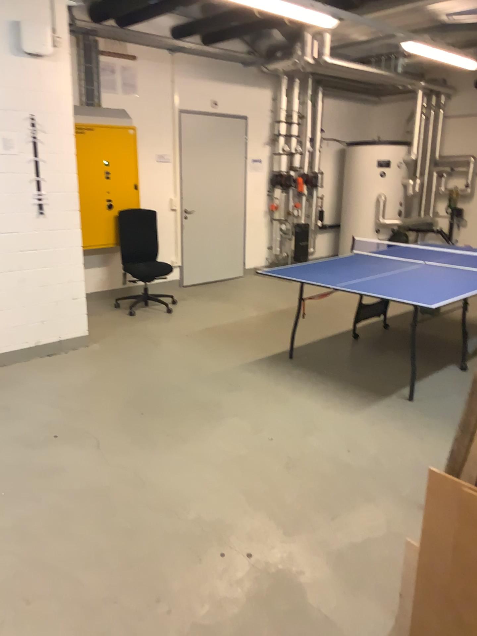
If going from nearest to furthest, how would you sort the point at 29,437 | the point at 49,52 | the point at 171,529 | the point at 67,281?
the point at 171,529 < the point at 29,437 < the point at 49,52 < the point at 67,281

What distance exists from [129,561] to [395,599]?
1.04m

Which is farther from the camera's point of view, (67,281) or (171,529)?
(67,281)

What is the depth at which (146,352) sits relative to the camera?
178 inches

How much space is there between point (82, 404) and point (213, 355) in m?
1.32

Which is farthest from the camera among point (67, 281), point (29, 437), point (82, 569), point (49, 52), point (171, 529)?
point (67, 281)

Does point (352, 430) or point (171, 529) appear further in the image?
point (352, 430)

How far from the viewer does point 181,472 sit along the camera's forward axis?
2771 mm

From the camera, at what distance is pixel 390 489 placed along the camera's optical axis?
2.64 meters

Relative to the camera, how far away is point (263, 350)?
4660 millimetres

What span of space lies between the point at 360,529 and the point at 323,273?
2.20m

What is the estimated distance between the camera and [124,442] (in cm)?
306

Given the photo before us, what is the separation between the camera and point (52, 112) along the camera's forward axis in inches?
160

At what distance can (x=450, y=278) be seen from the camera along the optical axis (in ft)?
13.4

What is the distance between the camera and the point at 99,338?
15.9 ft

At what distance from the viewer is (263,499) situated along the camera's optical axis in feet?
8.39

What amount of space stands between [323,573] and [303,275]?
2.39 metres

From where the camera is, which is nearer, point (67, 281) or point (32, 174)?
point (32, 174)

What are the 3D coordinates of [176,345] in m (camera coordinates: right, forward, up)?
(-0.55, 4.73, -0.31)

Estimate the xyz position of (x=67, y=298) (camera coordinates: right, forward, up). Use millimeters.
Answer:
(-1453, 4492, 110)

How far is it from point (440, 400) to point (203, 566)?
2235 mm

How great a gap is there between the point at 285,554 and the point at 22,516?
3.93 ft

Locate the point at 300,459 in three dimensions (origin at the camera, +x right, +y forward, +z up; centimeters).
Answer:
(35, 291, -82)
